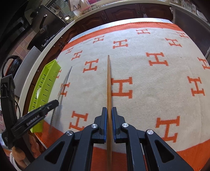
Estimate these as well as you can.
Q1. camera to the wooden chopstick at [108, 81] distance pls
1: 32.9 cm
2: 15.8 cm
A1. 2: 15.8 cm

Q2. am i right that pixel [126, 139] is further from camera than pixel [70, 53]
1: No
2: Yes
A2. 1: No

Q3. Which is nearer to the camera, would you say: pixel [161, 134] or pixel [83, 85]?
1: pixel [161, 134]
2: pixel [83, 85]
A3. 1: pixel [161, 134]

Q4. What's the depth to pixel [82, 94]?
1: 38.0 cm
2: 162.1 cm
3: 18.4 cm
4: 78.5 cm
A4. 3: 18.4 cm

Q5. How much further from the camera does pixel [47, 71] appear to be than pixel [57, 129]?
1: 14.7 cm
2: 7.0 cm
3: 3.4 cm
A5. 1: 14.7 cm

